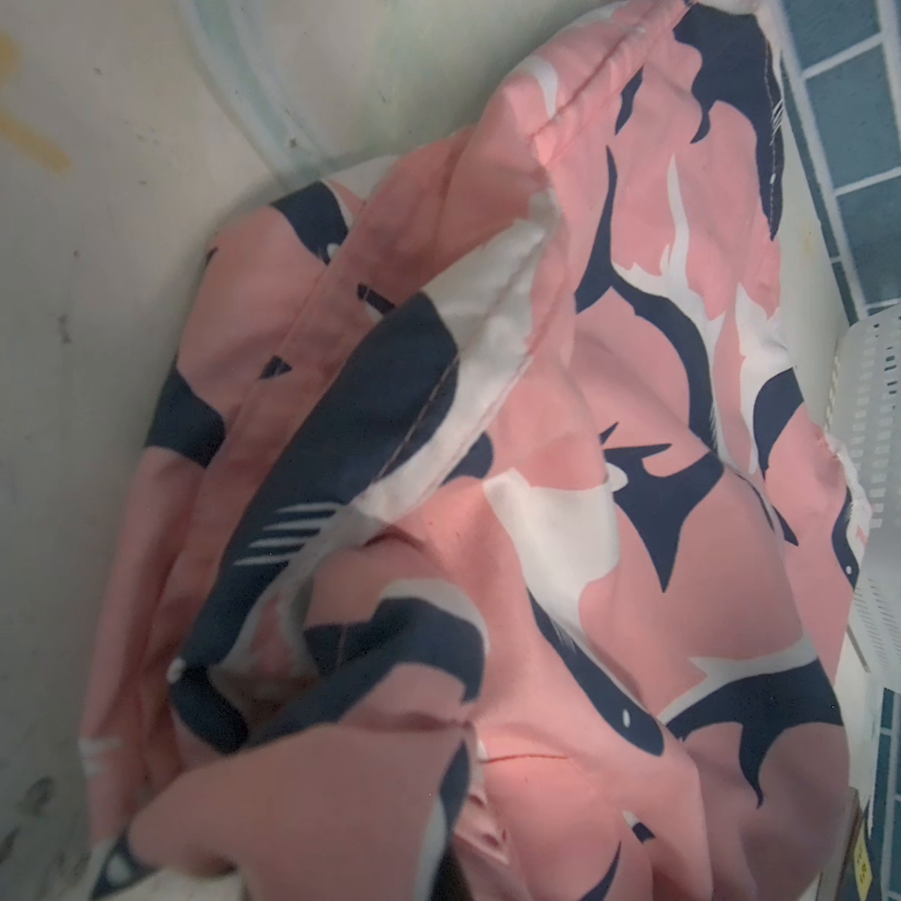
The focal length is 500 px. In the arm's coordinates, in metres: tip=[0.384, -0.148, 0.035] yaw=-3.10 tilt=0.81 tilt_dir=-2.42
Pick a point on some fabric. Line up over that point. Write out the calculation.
Fabric: at (532, 492)
Going straight down, the gripper lands at: (313, 710)
Gap right in the picture ≈ 0.036 m
Gap up in the picture ≈ 0.046 m
Picture right, in the arm's axes = (cos(yaw), sin(yaw)) = (cos(-3.10), sin(-3.10)) = (-0.999, -0.042)
Picture up, in the arm's axes = (-sin(yaw), cos(yaw)) = (0.042, -0.999)
Move = gap right × picture right + gap up × picture up = 0.036 × (-0.999, -0.042) + 0.046 × (0.042, -0.999) = (-0.034, -0.047) m
New position = tip + move = (0.384, -0.148) + (-0.034, -0.047) = (0.350, -0.195) m
Distance to move = √((-0.034)² + (-0.047)²) = 0.058 m
Lined up already (within 0.02 m)? 0.058 ≥ 0.02, so no
